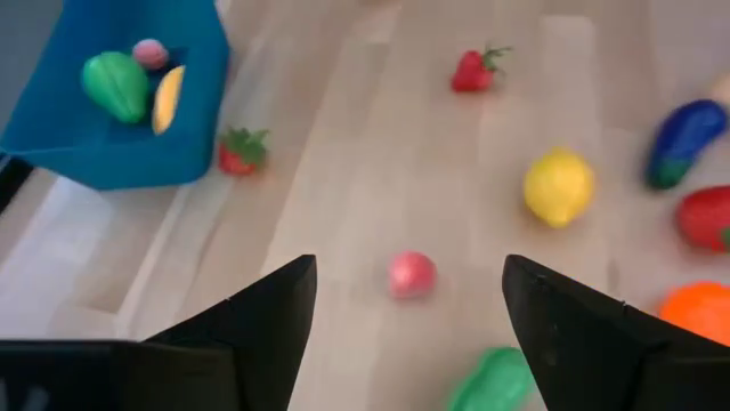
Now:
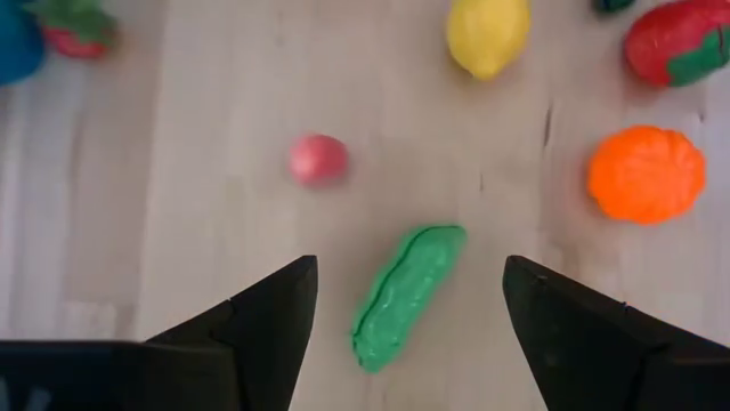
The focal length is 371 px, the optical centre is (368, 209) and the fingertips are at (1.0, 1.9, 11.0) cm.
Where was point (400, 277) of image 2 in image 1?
[480, 394]
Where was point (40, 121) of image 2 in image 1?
[190, 215]
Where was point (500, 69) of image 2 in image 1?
[569, 219]
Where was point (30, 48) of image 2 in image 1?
[204, 162]
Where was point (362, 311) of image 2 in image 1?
out of view
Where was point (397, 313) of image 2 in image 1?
out of view
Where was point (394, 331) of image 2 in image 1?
out of view
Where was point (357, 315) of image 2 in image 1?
out of view
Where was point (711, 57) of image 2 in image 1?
out of view
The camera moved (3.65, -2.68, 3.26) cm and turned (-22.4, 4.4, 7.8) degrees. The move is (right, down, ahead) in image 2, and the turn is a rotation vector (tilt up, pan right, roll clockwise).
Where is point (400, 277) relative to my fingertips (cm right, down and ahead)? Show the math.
Match in image 1: (480, 394)
Lens distortion: small
Corrected for the turn = (480, 394) rotated by (22.4, -4.4, -7.8) degrees = (452, 221)
Parallax in y = 221 - 277 = -56 px
Pixels from centre = 221 - 209 = 12 px
Depth = (focal length * move down - pixels from centre * move ahead) / parallax = (371 * (-2.68) - 12 * 3.26) / (-56) = (-994.28 - 39.12) / (-56) = -1033.4 / (-56) = 18.5 cm
Right of the camera = (x - centre x) * depth / focal length = (400 - 368) * 18.5 / 371 = 1.6 cm
Down from the camera = (y - centre y) * depth / focal length = (277 - 209) * 18.5 / 371 = 3.4 cm
From the fingertips = (right, down, depth) - fingertips = (1.6, 3.4, 18.5) - (1.0, 1.9, 11.0) = (0.6, 1.5, 7.5) cm
If I closed now, would that point be between the fingertips? no
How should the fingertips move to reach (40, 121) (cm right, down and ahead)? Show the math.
Match in image 1: (190, 215)
Lens distortion: small
Corrected for the turn = (190, 215) rotated by (22.4, -4.4, -7.8) degrees = (133, 90)
Parallax in x = 133 - 40 = 93 px
Pixels from centre = 133 - 368 = -235 px
Depth = (focal length * move right - pixels from centre * move ahead) / parallax = (371 * 3.65 - (-235) * 3.26) / 93 = (1354.15 - (-766.1)) / 93 = 2120.25 / 93 = 22.8 cm
Right of the camera ~ -20.5 cm
Down from the camera ~ -5.5 cm
From the fingertips = (right, down, depth) - fingertips = (-20.5, -5.5, 22.8) - (1.0, 1.9, 11.0) = (-21.5, -7.4, 11.8) cm
If I closed now, would that point be between the fingertips? no
